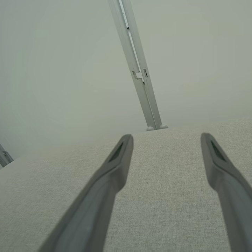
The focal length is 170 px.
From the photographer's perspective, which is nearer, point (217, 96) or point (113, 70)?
point (217, 96)

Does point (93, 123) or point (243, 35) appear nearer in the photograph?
point (243, 35)

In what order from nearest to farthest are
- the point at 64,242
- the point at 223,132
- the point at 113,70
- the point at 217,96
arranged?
1. the point at 64,242
2. the point at 223,132
3. the point at 217,96
4. the point at 113,70

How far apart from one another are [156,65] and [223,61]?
255mm

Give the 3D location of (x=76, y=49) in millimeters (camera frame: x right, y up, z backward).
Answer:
(-204, 321, -764)

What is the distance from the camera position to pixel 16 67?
0.906 m

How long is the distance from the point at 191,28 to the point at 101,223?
68.3 centimetres

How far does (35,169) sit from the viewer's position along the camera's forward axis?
0.508m

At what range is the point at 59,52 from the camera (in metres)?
0.796

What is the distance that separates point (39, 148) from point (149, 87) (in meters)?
0.788

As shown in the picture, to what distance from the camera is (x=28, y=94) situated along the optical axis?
0.964 m

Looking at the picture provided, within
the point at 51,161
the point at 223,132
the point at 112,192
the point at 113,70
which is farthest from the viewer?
the point at 113,70

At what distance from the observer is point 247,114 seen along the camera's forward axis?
2.058 feet

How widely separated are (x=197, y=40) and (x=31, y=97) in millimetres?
840

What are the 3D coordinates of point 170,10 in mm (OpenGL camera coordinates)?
(152, 408, -577)

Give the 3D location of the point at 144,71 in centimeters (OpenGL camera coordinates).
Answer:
(7.5, 22.6, -71.1)

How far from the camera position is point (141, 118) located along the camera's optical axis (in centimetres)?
81.8

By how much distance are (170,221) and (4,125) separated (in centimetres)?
119.1

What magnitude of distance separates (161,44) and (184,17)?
12.3cm

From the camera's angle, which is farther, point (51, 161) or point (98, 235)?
point (51, 161)

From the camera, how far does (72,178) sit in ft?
1.289

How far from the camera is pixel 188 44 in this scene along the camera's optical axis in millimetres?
602

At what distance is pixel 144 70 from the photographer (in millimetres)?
707
